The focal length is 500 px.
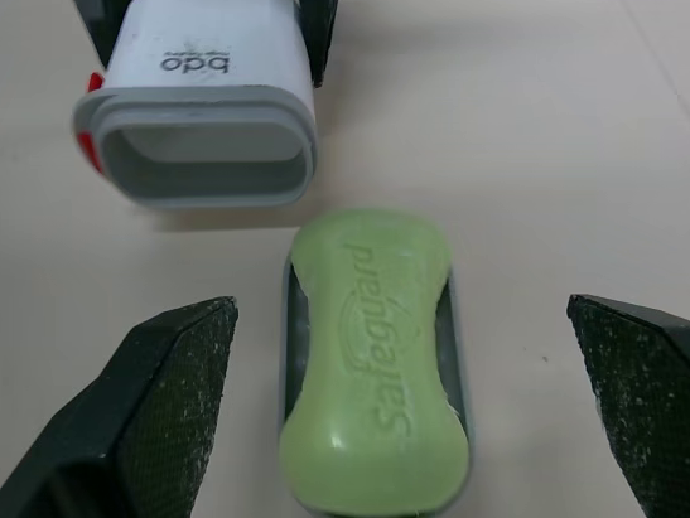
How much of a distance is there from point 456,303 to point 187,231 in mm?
97

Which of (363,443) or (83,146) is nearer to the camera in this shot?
(363,443)

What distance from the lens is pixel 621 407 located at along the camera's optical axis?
8.1 centimetres

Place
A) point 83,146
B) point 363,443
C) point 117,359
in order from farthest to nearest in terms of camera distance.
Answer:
point 83,146 > point 363,443 > point 117,359

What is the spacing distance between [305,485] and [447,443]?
0.034m

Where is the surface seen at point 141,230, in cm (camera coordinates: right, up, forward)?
(-7.3, 1.0, 17.9)

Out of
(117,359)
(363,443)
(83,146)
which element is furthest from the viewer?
(83,146)

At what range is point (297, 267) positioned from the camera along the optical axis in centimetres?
14.9

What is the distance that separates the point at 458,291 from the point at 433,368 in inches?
1.65

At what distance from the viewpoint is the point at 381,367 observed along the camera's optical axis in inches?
4.73

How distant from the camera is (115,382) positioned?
0.208 ft

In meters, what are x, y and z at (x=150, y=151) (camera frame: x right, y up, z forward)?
(-0.063, 0.035, 0.162)

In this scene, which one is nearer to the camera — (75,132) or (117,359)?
(117,359)

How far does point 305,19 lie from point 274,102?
5.0 cm

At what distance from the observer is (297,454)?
0.370 ft

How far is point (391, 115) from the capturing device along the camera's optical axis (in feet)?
0.662

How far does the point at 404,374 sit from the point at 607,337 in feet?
0.159

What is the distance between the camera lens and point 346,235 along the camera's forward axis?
0.468 feet

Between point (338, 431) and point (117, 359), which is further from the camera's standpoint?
point (338, 431)

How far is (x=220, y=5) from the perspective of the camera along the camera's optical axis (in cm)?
16.5

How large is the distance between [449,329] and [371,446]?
54 millimetres

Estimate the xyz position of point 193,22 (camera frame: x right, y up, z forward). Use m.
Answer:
(-0.048, 0.075, 0.160)

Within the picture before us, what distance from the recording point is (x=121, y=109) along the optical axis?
0.143 meters
